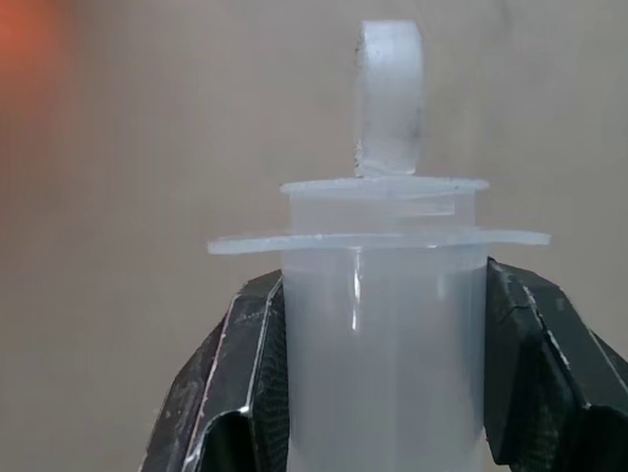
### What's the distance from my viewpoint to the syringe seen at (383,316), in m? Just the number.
0.08

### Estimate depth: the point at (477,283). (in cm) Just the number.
8

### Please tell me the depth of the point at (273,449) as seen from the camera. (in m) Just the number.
0.07

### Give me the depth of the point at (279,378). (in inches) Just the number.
3

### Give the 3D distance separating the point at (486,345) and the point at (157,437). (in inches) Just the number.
2

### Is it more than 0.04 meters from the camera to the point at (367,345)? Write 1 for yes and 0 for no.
1

